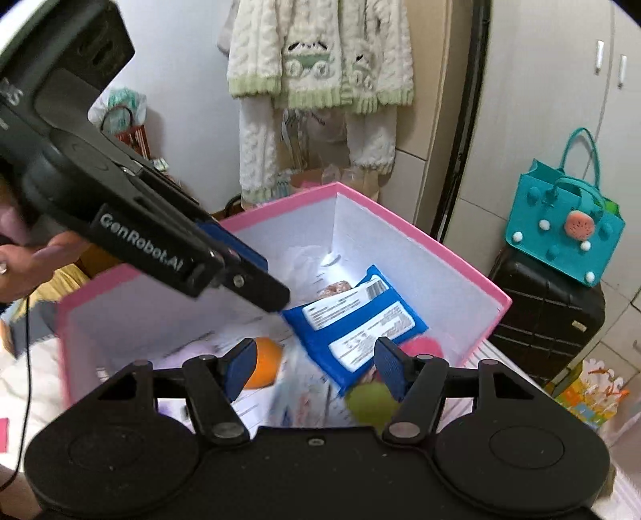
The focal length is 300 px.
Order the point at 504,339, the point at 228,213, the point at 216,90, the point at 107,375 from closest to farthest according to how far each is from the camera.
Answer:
the point at 107,375 → the point at 504,339 → the point at 216,90 → the point at 228,213

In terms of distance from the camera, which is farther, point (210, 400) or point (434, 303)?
point (434, 303)

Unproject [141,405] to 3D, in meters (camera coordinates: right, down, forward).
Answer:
(-0.045, 0.033, 0.063)

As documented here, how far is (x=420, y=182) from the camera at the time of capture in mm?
1007

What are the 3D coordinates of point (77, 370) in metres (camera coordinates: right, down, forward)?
(-0.160, 0.063, 0.147)

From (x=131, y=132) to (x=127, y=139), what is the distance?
3.1cm

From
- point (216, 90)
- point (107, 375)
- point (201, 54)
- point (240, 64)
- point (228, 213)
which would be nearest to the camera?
point (107, 375)

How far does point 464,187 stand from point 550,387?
32.66 inches

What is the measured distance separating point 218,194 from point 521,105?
130.1cm

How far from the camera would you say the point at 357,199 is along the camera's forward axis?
0.276 m

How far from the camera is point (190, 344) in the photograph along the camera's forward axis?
0.881ft

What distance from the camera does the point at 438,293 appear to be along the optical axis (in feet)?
0.772

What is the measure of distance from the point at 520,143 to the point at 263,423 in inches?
33.09

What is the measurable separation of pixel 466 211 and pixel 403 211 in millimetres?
339

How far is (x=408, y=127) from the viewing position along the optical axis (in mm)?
922

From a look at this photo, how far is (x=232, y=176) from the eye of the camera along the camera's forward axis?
135.8 cm

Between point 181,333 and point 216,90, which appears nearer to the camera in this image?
point 181,333

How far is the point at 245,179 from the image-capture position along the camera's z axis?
0.820 m

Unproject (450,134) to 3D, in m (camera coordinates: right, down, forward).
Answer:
(0.479, -0.506, 0.898)

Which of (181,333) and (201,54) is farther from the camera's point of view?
(201,54)

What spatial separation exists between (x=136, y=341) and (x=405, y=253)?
25.7cm

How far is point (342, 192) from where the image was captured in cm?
28.7

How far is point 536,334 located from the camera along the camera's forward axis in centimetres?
60.2
